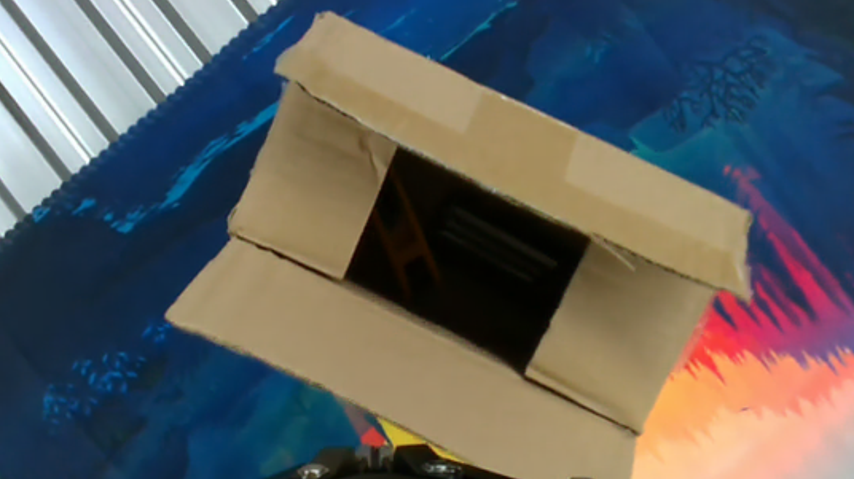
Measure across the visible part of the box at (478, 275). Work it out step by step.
Physical size ≈ 20.4 cm
Endpoints: (255, 168), (669, 368)
Size in pixels = √((669 - 255)² + (368 - 168)²) = 460 px
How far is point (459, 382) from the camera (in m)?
0.30
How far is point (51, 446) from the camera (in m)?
0.47
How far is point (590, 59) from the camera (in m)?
0.45
